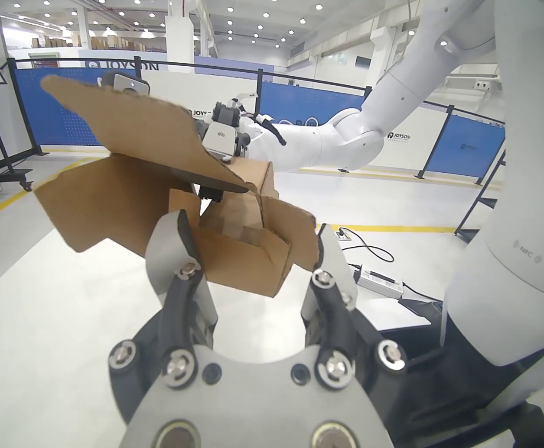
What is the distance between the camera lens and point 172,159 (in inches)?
3.50

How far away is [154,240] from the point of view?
0.093m

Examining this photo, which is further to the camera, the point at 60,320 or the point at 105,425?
the point at 60,320

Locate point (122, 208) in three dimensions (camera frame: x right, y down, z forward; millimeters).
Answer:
(-84, -9, 110)

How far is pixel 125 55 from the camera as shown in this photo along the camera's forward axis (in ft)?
9.755

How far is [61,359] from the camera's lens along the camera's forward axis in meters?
0.226

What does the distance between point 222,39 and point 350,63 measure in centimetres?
356.4

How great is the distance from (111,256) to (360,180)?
130.45 inches

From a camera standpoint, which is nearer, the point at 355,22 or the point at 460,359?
the point at 460,359

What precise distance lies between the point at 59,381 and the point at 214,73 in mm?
3192

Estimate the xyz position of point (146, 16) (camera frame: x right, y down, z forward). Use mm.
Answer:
(-2571, -4305, 3842)

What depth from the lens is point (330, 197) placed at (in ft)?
8.099

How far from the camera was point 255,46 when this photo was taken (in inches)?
227.40

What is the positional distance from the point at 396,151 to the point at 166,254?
3.911 meters

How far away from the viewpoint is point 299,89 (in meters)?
2.642

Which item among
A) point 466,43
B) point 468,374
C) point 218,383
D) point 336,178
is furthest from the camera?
point 336,178

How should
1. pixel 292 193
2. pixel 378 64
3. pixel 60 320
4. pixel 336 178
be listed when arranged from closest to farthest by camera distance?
pixel 60 320, pixel 292 193, pixel 336 178, pixel 378 64

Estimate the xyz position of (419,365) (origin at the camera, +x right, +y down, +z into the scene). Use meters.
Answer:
(0.441, 0.419, 0.598)

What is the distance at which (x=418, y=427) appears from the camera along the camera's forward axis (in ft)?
1.635

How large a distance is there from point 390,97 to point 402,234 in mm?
1842

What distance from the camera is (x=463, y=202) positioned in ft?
9.302

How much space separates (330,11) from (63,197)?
707.6 centimetres

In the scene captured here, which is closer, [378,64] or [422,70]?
[422,70]
